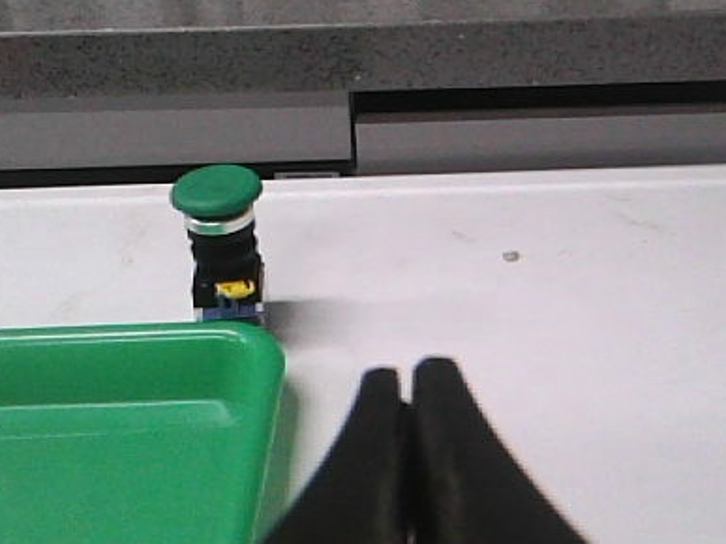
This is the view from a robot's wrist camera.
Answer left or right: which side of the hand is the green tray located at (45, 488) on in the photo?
left
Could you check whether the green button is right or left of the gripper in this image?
left
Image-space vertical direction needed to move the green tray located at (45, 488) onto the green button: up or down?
up
